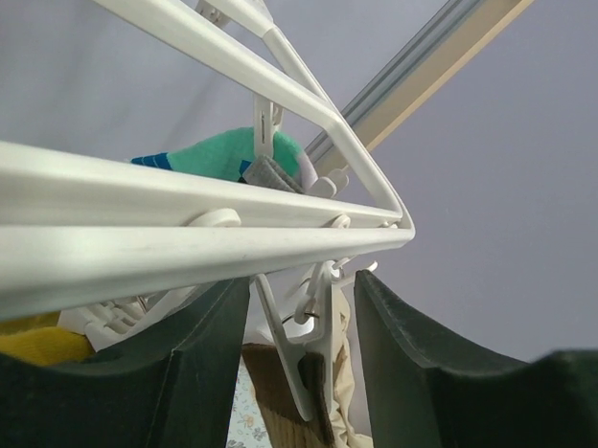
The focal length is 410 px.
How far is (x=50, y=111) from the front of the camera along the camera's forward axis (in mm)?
548

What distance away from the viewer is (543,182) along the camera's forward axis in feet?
1.863

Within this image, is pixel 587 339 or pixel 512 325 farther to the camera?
pixel 512 325

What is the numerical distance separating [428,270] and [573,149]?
26.9cm

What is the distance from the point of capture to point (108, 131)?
60.4 cm

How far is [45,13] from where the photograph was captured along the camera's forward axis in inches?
18.25

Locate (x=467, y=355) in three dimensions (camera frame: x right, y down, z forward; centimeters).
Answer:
(3.0, 2.4, 7.3)

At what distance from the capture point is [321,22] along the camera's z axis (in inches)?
22.79

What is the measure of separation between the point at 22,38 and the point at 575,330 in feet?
2.515

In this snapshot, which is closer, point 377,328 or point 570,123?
point 377,328

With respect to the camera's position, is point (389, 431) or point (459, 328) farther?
point (459, 328)

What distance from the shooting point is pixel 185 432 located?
0.234 feet

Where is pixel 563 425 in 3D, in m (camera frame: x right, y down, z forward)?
(0.022, 0.017, 0.034)

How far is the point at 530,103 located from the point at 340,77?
0.289 meters

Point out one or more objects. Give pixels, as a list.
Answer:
- teal sock [221,153]
- clip [298,351]

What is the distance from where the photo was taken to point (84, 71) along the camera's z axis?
0.520 metres

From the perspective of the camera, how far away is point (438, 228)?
66.6 cm
